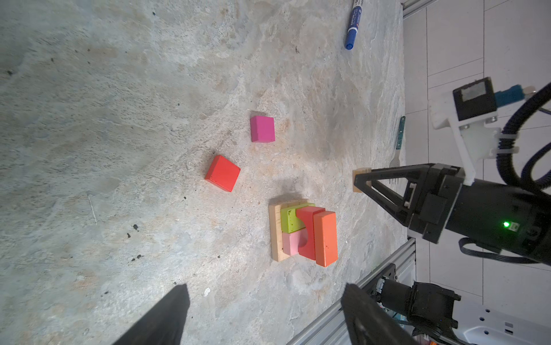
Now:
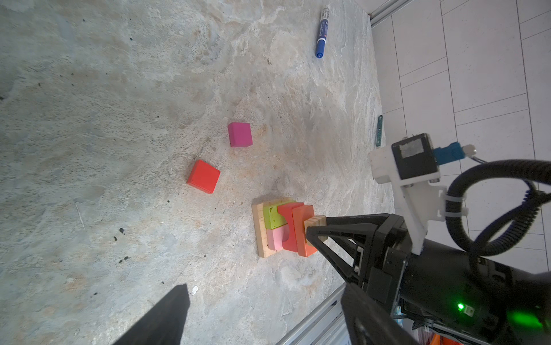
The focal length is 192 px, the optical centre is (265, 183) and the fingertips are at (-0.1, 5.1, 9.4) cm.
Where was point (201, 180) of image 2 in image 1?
[220, 177]
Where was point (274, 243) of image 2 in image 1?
[290, 248]
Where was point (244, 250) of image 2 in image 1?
[258, 252]
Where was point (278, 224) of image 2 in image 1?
[295, 228]
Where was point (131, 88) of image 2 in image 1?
[151, 71]
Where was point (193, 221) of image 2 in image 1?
[209, 220]
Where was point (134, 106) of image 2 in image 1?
[154, 91]
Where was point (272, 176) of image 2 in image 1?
[291, 176]
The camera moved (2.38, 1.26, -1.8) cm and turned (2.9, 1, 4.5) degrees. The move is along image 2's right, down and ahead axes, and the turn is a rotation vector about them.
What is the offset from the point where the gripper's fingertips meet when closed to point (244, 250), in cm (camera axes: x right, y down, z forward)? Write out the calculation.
Same point in image 1: (258, 252)
Lens distortion: small
Without the rotation = (258, 252) rotated by (-2.9, -1, -4.5) degrees = (260, 264)
Parallax in x = 260 − 244 = 16 px
Pixels from centre = 260 − 265 = -5 px
Depth = (focal length × move right − pixels from centre × move ahead) / parallax = (192 × 2.38 − (-5) × (-1.8)) / 16 = (456.96 − 9) / 16 = 447.96 / 16 = 28.0 cm
Right of the camera ≈ -3.0 cm
Down from the camera ≈ 9.0 cm
Offset = (right, down, depth) − fingertips = (-3.0, 9.0, 28.0) − (-0.1, 5.1, 9.4) = (-2.9, 3.9, 18.6) cm
If I closed now, would that point be between the fingertips? no
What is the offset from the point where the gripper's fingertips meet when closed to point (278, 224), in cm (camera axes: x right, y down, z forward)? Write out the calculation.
Same point in image 1: (295, 228)
Lens distortion: small
Without the rotation = (295, 228) rotated by (-2.9, -1, -4.5) degrees = (296, 236)
Parallax in x = 296 − 278 = 18 px
Pixels from centre = 296 − 265 = 31 px
Depth = (focal length × move right − pixels from centre × move ahead) / parallax = (192 × 2.38 − 31 × (-1.8)) / 18 = (456.96 − (-55.8)) / 18 = 512.76 / 18 = 28.5 cm
Right of the camera ≈ 1.9 cm
Down from the camera ≈ 5.7 cm
Offset = (right, down, depth) − fingertips = (1.9, 5.7, 28.5) − (-0.1, 5.1, 9.4) = (2.0, 0.6, 19.1) cm
If I closed now, would that point be between the fingertips? no
